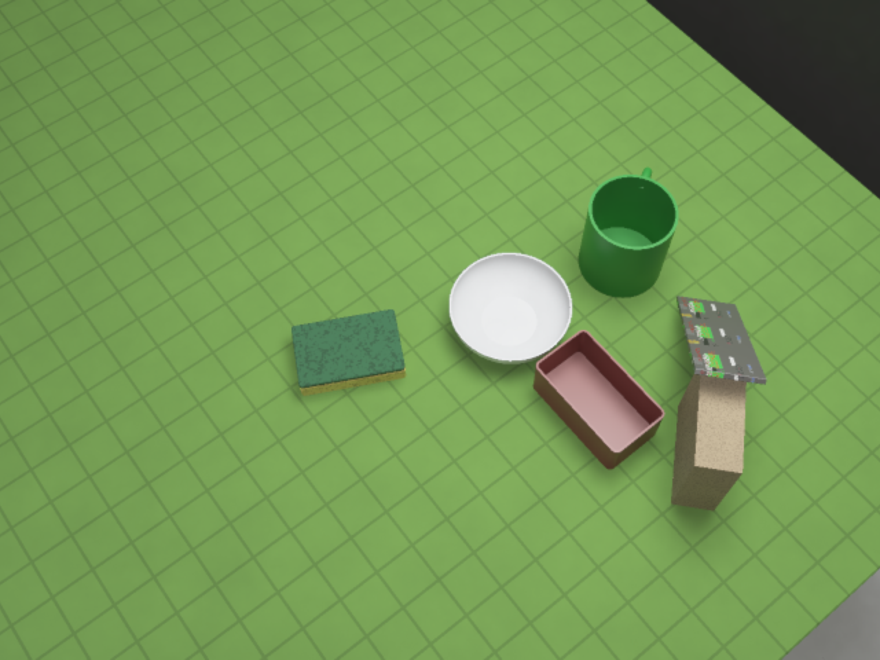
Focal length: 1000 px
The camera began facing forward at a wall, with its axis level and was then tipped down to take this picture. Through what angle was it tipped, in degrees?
63
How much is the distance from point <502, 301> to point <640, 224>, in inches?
6.9
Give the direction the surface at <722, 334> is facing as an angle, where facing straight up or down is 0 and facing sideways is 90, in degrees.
42
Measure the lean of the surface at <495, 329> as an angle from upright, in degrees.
90
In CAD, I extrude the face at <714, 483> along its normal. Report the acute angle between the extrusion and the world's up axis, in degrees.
90
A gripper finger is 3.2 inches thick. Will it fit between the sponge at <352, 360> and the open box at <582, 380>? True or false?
True.
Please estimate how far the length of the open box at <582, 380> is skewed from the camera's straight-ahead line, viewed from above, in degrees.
36
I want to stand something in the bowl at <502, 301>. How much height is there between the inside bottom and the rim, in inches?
1.4
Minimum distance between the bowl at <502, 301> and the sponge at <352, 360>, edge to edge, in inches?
2.2
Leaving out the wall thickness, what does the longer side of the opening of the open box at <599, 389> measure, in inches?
4.6
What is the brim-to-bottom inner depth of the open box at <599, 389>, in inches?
1.8
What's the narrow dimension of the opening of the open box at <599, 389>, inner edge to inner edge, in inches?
2.5
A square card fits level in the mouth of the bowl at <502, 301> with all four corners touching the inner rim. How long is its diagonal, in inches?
4.8
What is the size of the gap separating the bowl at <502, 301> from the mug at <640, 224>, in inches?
1.4
